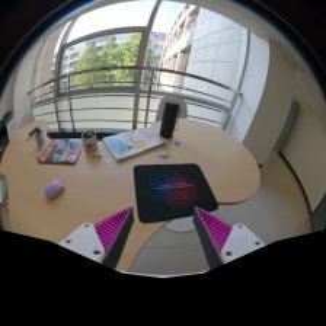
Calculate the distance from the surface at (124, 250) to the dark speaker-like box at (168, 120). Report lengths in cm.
62.2

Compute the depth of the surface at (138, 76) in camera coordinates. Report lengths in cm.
140.4

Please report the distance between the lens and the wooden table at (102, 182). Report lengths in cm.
43.1

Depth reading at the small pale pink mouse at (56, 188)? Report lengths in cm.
32.7

